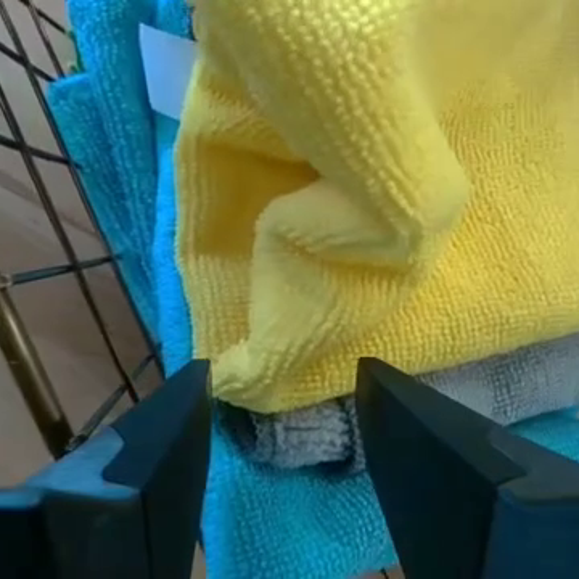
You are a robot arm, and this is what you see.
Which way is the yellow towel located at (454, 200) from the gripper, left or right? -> right
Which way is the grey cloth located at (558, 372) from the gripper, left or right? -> right
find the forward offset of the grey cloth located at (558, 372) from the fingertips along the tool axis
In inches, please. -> 1.4
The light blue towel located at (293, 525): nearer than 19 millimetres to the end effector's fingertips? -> No.
